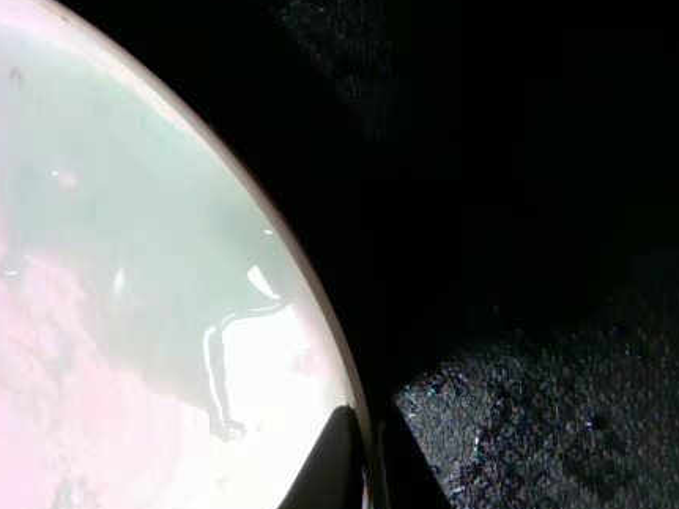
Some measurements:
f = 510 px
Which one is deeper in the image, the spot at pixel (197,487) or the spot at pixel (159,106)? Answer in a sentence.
That would be the spot at pixel (197,487).
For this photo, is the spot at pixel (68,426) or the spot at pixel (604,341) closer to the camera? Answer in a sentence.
Pretty sure it's the spot at pixel (604,341).
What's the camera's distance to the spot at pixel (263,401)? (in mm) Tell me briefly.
Roughly 108 mm from the viewpoint.
